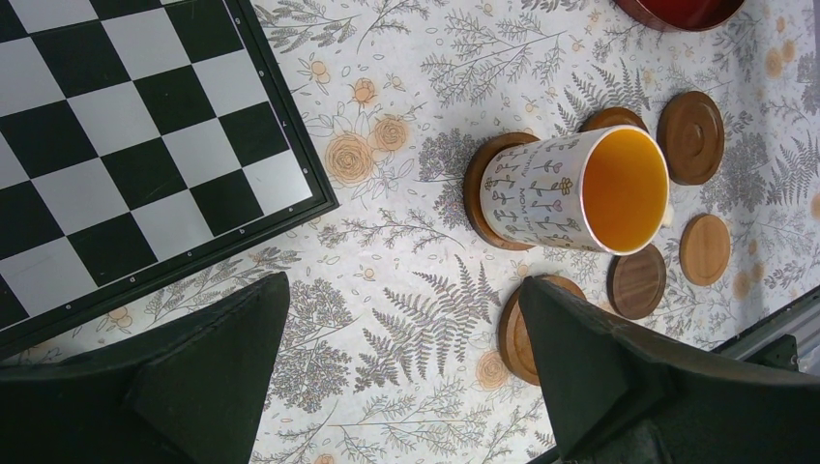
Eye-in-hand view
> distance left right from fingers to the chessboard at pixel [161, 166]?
That's 6.1 inches left.
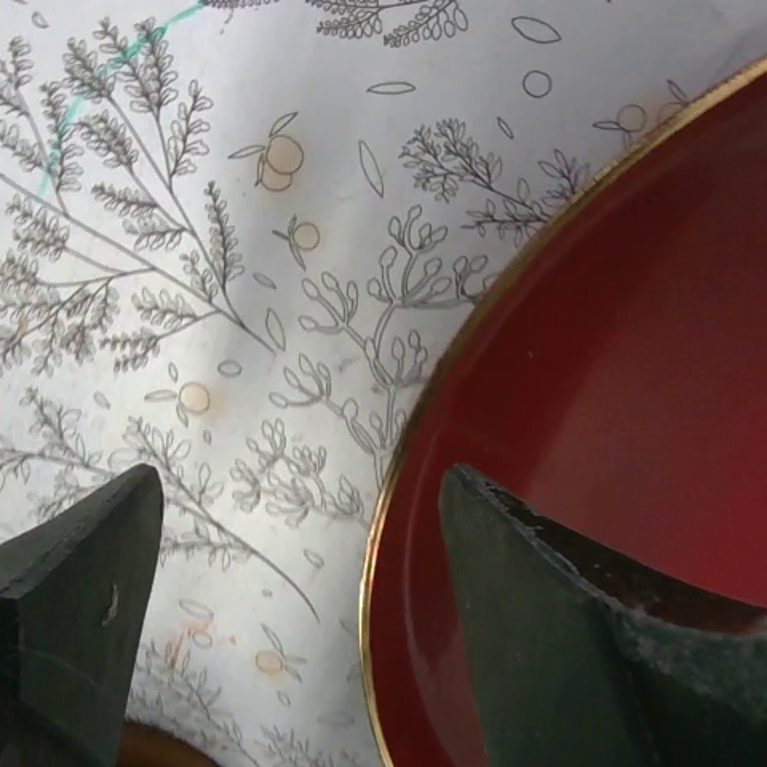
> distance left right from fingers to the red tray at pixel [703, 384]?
That's 3.8 inches right.
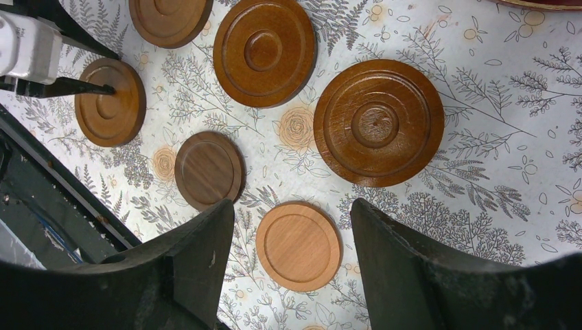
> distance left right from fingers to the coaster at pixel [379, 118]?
That's 2.9 inches right.
